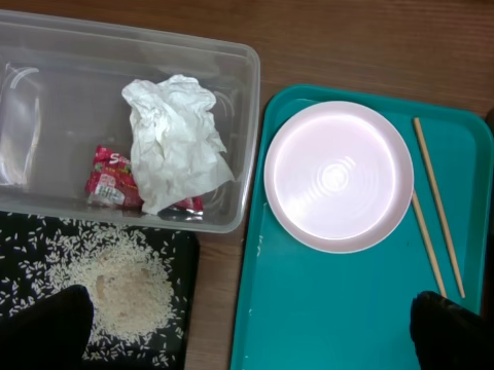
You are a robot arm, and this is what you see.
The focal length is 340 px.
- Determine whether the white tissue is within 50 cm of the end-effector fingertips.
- yes
